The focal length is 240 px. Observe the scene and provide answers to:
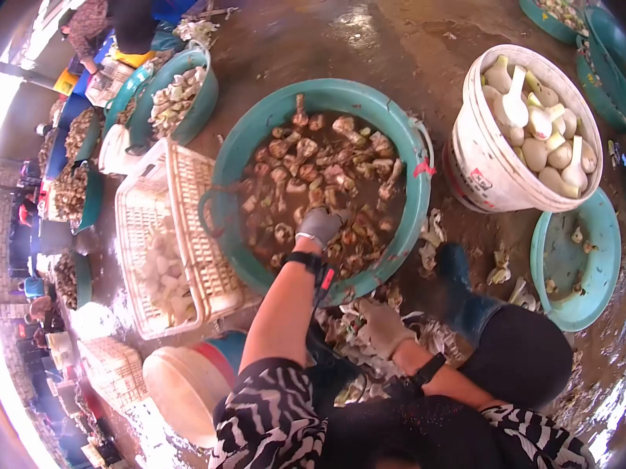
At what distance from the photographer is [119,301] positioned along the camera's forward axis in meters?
1.042

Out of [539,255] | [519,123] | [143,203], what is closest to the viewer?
[519,123]

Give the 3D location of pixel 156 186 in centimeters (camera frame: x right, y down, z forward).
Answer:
(-60.2, -18.8, 77.6)

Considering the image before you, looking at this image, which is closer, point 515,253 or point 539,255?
point 539,255

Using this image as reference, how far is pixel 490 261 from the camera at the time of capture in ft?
1.692

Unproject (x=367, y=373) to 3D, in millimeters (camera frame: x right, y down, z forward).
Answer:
(152, 393, 591)

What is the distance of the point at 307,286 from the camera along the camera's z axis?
38.0 centimetres

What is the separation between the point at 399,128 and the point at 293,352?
1.568 feet

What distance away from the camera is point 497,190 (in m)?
0.336

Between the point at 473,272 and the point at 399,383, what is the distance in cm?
40.0

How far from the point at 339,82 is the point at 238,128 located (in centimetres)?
28.8

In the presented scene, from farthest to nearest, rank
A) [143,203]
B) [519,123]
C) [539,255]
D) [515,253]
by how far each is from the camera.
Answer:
[143,203] → [515,253] → [539,255] → [519,123]

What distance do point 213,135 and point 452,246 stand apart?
36.05 inches

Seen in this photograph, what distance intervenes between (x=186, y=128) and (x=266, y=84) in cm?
34.4

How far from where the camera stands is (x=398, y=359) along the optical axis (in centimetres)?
33.2

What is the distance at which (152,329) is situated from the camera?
0.598 m

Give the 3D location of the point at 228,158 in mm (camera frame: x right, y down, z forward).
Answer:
(-230, -208, 607)

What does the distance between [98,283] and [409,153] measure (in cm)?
191.3

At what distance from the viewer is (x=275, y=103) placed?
1.861 ft

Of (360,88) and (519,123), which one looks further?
(360,88)

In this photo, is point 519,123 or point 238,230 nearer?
point 519,123

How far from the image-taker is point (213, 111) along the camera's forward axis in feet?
2.739

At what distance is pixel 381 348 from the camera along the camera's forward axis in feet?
1.143
